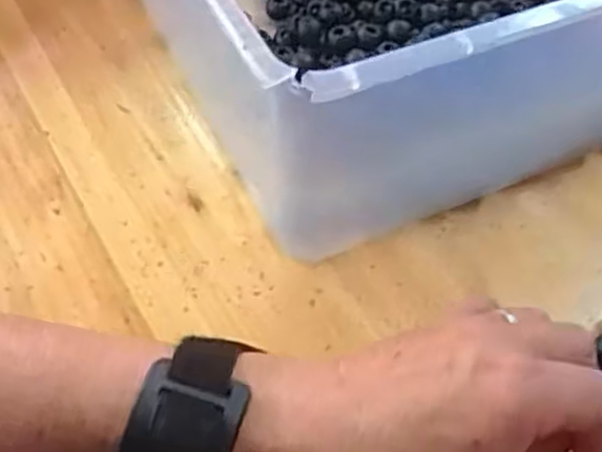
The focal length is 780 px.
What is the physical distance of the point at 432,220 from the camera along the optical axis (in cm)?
39.5

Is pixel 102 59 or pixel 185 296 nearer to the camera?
pixel 185 296

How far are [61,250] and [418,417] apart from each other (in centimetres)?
19.5

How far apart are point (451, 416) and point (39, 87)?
0.295 m

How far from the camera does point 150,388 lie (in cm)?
26.7

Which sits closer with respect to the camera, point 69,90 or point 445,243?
point 445,243

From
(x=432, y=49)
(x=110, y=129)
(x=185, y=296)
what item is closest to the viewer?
(x=432, y=49)

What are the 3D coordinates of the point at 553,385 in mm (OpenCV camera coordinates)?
(86, 53, 270)

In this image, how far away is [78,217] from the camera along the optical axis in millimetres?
386

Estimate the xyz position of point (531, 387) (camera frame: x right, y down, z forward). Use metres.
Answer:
(0.076, 0.053, 0.264)

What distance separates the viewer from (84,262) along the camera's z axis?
0.371 meters

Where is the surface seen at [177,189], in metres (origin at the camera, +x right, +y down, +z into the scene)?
(-0.063, -0.019, 0.400)

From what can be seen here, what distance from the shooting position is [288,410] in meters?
0.265

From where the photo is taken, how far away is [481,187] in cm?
39.1

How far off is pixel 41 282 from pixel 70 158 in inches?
2.87

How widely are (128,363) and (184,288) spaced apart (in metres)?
0.089

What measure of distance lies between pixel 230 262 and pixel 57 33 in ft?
0.637

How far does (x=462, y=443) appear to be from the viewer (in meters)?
0.256

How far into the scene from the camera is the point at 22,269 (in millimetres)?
366

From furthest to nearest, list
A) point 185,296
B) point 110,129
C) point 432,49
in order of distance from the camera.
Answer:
1. point 110,129
2. point 185,296
3. point 432,49

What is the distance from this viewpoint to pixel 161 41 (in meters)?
0.456

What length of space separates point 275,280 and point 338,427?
0.121 metres

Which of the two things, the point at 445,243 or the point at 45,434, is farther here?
the point at 445,243
